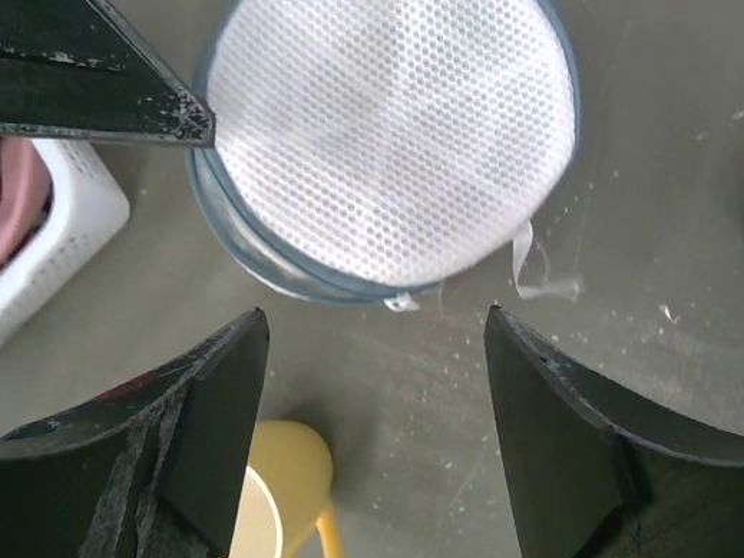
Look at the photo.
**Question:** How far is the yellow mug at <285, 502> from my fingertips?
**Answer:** The yellow mug at <285, 502> lies roughly 0.190 meters from the fingertips.

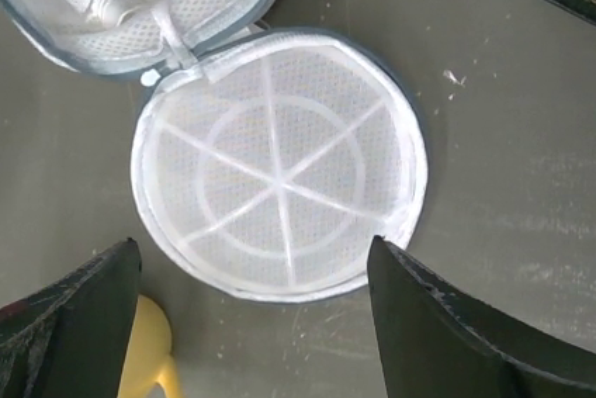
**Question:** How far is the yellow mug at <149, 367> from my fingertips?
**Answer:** The yellow mug at <149, 367> lies roughly 0.202 meters from the fingertips.

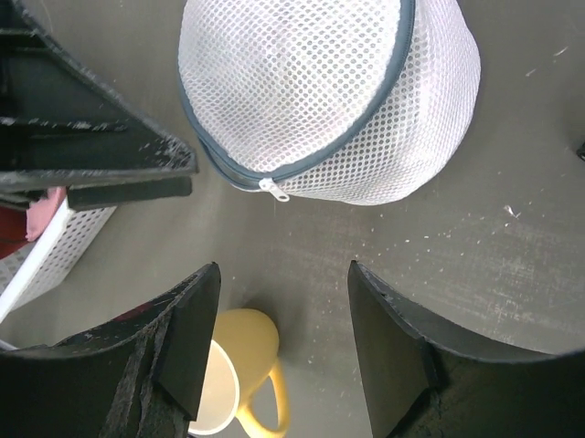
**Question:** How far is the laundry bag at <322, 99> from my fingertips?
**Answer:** The laundry bag at <322, 99> lies roughly 0.096 meters from the fingertips.

